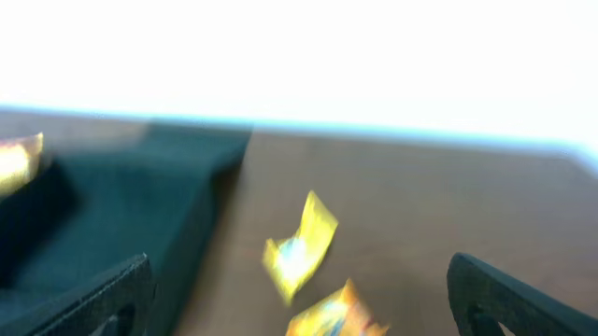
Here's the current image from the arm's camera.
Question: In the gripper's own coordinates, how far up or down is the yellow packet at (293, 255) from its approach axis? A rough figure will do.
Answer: down 14 cm

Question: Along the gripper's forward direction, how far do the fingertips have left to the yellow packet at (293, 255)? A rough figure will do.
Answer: 18 cm

